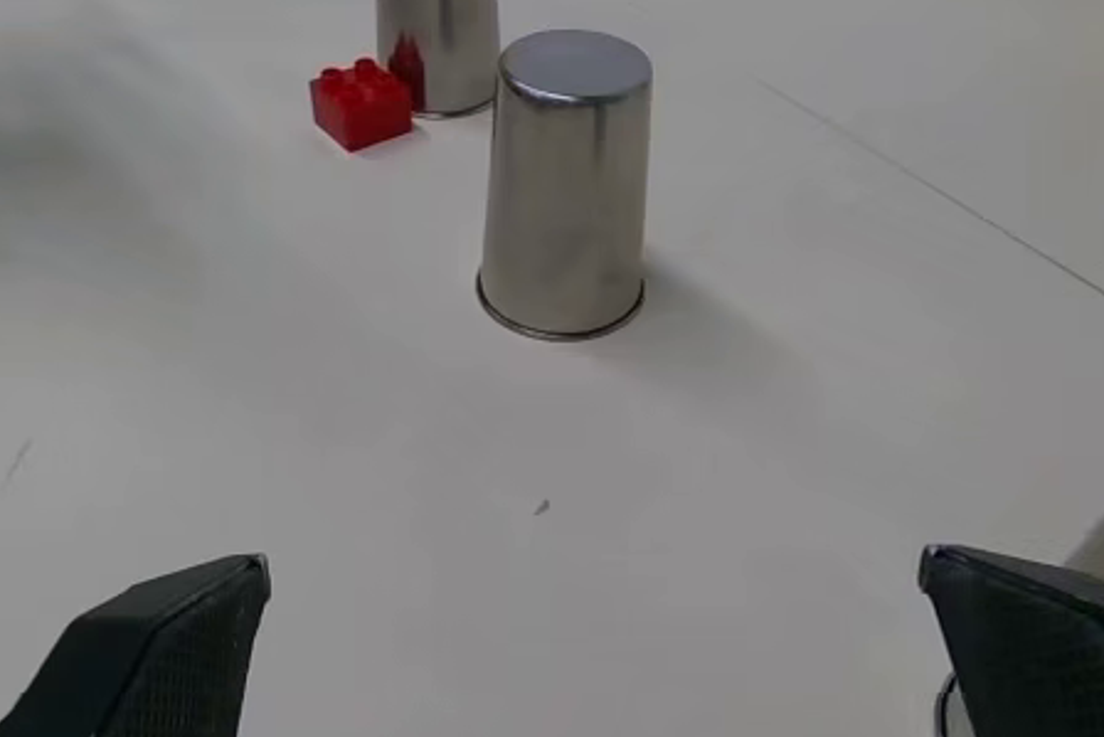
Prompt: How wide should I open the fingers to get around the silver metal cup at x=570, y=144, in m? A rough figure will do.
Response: 0.05 metres

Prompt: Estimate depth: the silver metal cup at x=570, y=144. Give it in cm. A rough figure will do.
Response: 28 centimetres

